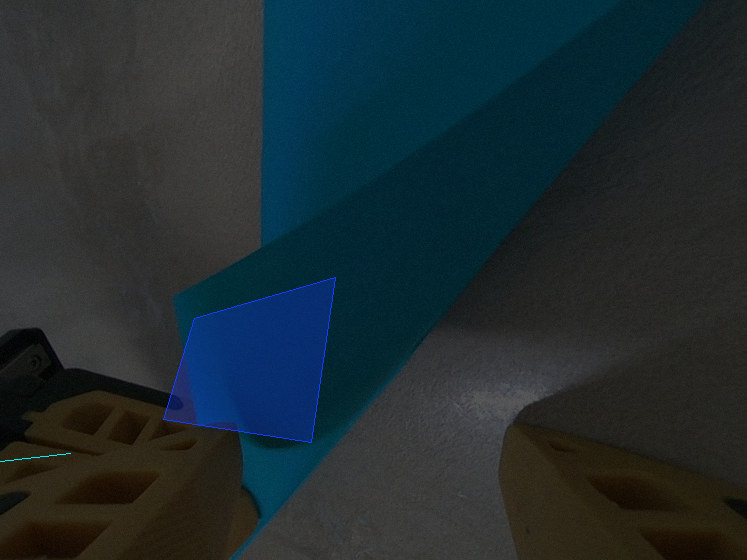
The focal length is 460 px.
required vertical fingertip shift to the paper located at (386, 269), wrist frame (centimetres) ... up by 4
